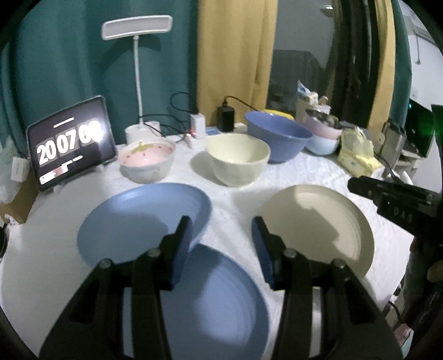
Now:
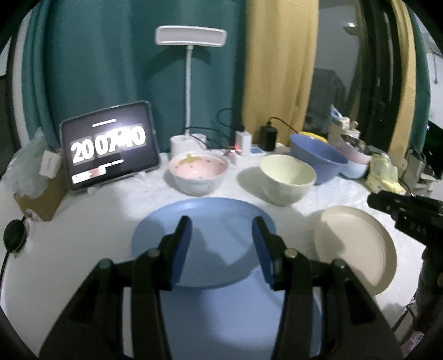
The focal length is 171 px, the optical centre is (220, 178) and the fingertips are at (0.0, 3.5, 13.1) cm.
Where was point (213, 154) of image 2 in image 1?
[164, 139]
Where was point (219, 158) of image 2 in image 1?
[169, 143]
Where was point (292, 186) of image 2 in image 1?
[242, 165]
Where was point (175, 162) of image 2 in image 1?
[126, 152]
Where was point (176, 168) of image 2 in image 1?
[128, 157]
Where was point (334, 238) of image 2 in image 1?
[298, 219]
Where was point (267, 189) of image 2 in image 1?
[217, 170]
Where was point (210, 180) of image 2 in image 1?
[154, 166]
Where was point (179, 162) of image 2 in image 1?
[131, 152]
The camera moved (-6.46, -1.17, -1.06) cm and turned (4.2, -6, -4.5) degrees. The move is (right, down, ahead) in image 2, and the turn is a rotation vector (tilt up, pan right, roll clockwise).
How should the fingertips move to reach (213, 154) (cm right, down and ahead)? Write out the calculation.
Match in image 1: (164, 139)
Lens distortion: too large to triangulate
Depth ~ 38.3 cm
Right of the camera ~ -1.6 cm
Down from the camera ~ -5.6 cm
Offset = (right, down, depth) - fingertips = (-1.6, -5.6, 38.3) - (0.0, 3.5, 13.1) = (-1.6, -9.1, 25.2) cm
Is that point where the fingertips would close? no
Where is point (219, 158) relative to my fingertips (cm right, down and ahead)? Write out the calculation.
Match in image 1: (169, 143)
Lens distortion: too large to triangulate
Depth ~ 37.3 cm
Right of the camera ~ -0.1 cm
Down from the camera ~ -4.5 cm
Offset = (right, down, depth) - fingertips = (-0.1, -4.5, 37.3) - (0.0, 3.5, 13.1) = (-0.1, -8.0, 24.2) cm
Is that point where the fingertips would close? no
